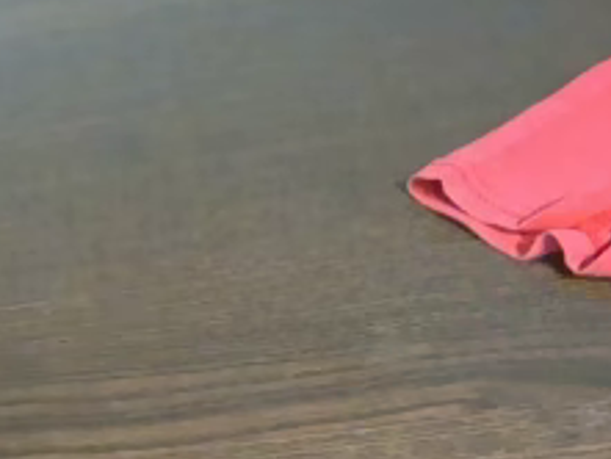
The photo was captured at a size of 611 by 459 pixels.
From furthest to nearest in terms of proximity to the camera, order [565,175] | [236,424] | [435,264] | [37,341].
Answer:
1. [565,175]
2. [435,264]
3. [37,341]
4. [236,424]

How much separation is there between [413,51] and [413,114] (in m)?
0.048

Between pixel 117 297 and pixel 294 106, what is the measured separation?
0.126m

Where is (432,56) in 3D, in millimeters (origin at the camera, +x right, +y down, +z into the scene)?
(51, -74, 418)

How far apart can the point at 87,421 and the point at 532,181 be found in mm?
179

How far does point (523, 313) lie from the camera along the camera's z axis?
0.996ft

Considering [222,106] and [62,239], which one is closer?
[62,239]

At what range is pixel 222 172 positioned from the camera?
0.363 metres

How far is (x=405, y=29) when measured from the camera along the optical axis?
0.436m

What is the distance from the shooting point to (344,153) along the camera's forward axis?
0.369 meters

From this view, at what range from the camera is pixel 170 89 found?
0.410 meters

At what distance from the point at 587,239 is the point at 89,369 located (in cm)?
16.5

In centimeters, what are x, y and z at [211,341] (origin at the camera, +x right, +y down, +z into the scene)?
(-3.1, 3.7, 29.7)

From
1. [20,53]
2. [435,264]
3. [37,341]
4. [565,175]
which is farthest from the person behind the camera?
[20,53]

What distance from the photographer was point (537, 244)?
32.0cm

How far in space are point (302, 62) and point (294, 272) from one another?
0.443ft

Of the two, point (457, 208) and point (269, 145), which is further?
point (269, 145)

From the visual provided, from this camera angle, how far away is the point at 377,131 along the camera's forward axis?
0.379 metres

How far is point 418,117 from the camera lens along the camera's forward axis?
385 millimetres

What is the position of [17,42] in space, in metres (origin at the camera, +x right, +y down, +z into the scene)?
(-0.147, -0.097, 0.451)

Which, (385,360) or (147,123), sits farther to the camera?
(147,123)

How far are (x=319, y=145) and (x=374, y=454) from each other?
148 mm

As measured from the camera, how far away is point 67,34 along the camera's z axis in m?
0.453
